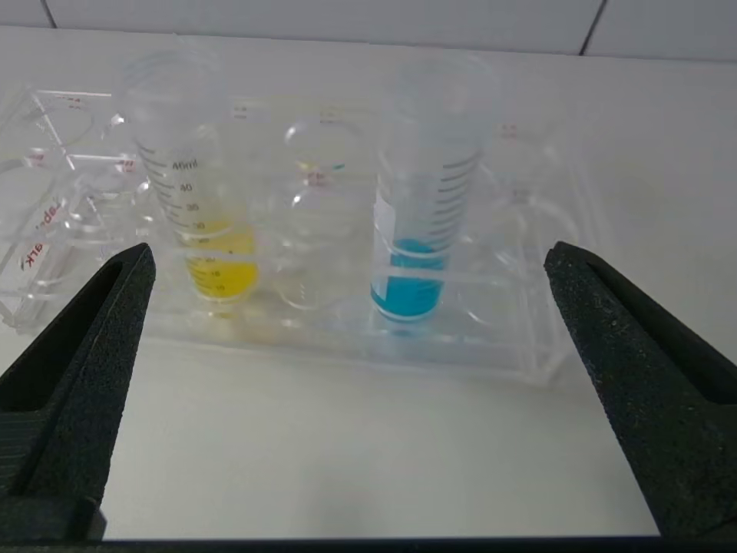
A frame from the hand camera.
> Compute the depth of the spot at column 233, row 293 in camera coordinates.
0.210 meters
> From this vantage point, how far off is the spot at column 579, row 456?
0.211 meters
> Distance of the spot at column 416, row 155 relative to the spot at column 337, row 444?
0.119 meters
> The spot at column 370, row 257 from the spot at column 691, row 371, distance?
0.179 meters
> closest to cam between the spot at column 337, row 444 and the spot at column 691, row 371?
the spot at column 691, row 371
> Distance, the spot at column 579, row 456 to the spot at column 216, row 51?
0.347 meters
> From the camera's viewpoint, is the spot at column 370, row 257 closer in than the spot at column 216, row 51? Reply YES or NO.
YES
